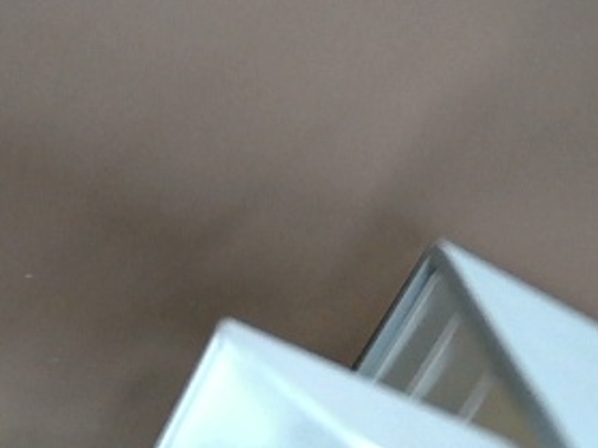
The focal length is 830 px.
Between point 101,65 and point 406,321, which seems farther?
point 406,321

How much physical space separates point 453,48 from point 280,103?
10.7cm

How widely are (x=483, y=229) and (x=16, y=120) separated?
0.958ft

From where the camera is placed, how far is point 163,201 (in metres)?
0.51

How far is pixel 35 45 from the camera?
47.4cm

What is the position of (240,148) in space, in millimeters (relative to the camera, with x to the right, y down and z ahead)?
(-35, -46, 497)

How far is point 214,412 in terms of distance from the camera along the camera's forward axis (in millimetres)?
316

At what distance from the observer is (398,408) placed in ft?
0.98

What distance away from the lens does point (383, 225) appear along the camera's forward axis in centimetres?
51.5

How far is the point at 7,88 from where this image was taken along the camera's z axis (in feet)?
1.58

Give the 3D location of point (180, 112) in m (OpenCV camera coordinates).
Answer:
(-0.070, -0.067, 0.489)

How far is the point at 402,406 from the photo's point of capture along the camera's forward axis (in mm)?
303

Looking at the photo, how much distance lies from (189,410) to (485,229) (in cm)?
26.5

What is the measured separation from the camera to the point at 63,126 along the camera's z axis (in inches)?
19.27

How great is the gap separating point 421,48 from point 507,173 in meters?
0.10

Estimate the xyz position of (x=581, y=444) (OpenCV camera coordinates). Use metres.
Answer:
(0.100, 0.078, 0.295)

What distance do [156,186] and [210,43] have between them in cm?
9.3

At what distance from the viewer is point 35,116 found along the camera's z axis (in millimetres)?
487

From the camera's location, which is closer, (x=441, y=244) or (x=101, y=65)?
(x=101, y=65)

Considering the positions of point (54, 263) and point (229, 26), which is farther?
point (54, 263)

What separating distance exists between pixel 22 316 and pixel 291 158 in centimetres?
19.9
